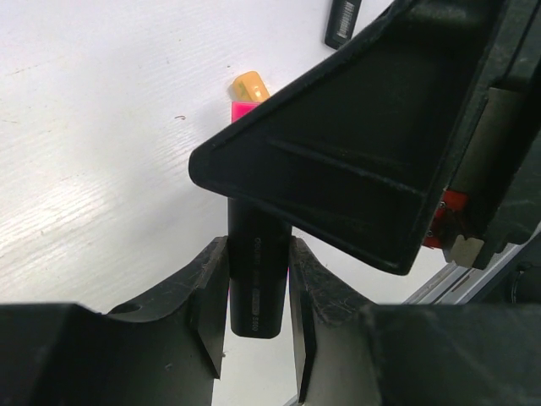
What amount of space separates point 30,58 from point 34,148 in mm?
60

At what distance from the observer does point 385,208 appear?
0.097 meters

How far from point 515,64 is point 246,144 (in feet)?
0.235

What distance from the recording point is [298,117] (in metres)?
0.098

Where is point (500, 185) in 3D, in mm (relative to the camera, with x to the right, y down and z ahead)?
(55, -5, 80)

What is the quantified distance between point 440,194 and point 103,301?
0.228 metres

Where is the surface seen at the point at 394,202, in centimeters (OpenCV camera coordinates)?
(3.5, -0.1, 9.5)

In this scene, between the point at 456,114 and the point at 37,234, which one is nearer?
the point at 456,114

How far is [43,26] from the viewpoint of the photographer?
0.221 metres

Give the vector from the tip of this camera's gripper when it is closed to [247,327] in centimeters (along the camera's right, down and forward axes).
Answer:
(-0.6, 3.9, 0.2)

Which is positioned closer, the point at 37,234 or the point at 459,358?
the point at 459,358

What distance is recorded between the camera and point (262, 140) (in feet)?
0.346

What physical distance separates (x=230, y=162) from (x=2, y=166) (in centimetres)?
18.8

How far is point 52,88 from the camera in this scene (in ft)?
0.728

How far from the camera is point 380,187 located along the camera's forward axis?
3.73 inches

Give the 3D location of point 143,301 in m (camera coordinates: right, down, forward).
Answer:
(-0.031, 0.023, 0.079)

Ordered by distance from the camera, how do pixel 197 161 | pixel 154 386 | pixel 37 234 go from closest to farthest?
pixel 154 386, pixel 197 161, pixel 37 234

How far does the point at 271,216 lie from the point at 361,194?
4.2 centimetres

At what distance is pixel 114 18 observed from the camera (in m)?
0.237

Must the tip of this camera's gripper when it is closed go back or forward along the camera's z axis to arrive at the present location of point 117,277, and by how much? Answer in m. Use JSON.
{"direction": "forward", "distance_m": 0.083}

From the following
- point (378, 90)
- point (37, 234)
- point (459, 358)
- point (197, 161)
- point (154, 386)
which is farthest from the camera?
point (37, 234)

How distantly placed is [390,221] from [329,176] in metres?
0.022

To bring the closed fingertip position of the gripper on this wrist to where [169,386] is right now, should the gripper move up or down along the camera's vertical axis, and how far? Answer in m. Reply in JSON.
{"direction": "down", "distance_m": 0.021}

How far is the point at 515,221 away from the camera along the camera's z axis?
7.8 cm

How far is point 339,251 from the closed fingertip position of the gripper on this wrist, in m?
0.163

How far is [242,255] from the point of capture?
0.137 metres

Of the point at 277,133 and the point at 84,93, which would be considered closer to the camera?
the point at 277,133
